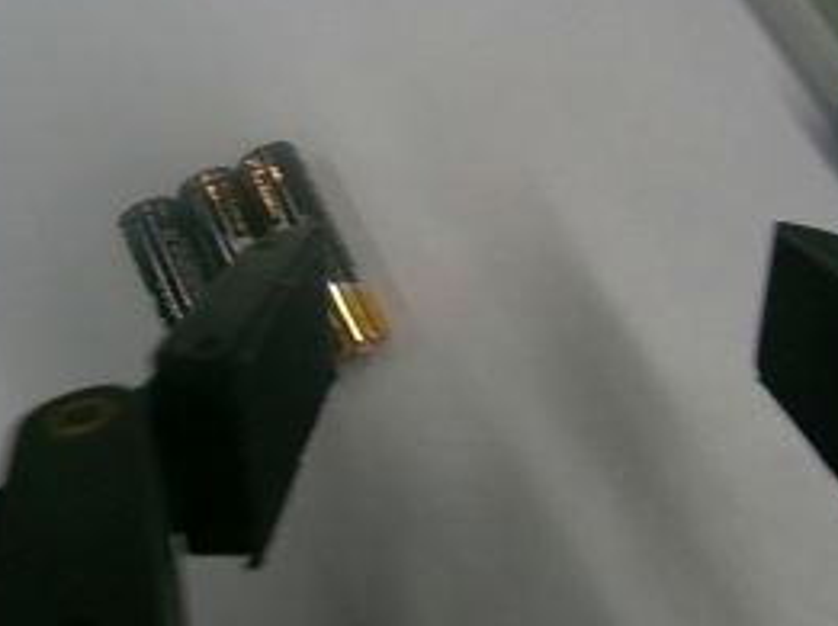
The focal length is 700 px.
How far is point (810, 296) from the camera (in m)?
0.087
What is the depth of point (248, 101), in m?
0.168
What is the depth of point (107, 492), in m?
0.057
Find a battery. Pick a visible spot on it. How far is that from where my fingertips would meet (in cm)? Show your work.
Where the fingertips would meet: at (535, 280), depth ~ 11.2 cm
Battery: at (152, 223), depth ~ 14.8 cm
Ahead = object depth - fingertip depth = 14.8 - 11.2 = 3.6 cm
Right of the fingertips ~ -7.9 cm
Down from the fingertips ~ -1.0 cm
Total distance = sqrt(ahead**2 + right**2 + down**2) = sqrt(3.6**2 + (-7.9)**2 + (-1.0)**2) = 8.7 cm
